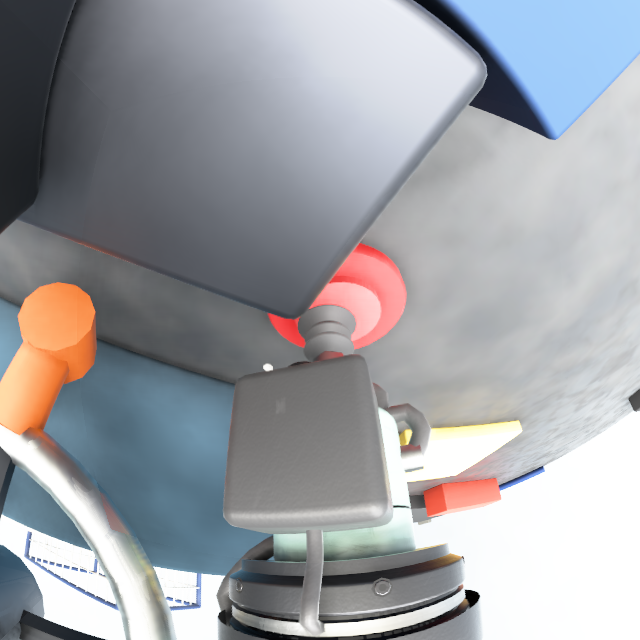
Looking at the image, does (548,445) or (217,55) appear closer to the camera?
(217,55)

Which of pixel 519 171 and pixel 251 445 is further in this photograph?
pixel 519 171

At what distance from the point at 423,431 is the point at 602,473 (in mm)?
1338

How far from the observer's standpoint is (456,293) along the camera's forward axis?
0.14 meters

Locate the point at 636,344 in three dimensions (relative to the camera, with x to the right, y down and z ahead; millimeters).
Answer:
(313, 24, 191)

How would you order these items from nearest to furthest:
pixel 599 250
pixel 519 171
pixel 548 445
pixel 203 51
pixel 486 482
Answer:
pixel 203 51
pixel 519 171
pixel 599 250
pixel 548 445
pixel 486 482

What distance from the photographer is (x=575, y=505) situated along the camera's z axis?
0.76 m

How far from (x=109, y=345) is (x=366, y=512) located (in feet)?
0.53

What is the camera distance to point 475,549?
3.447ft

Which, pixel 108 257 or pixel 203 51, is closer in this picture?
pixel 203 51

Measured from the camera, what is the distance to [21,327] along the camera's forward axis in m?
0.07

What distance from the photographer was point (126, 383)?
137 millimetres

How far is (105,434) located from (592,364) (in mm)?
361

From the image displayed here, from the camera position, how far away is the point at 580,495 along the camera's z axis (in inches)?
29.99

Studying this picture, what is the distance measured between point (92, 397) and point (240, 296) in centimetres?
12.0

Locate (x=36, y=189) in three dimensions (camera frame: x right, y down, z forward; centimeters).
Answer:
(-5.3, -2.5, 3.7)

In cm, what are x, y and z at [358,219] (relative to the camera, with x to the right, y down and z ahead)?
(0.7, -1.8, 5.3)

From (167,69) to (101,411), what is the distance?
0.15 m

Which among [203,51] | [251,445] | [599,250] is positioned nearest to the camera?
[203,51]

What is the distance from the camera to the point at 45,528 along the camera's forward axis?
0.232 feet

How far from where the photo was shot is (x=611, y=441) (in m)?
0.74

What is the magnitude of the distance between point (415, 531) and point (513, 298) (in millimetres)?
1797

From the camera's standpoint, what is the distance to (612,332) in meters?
0.17
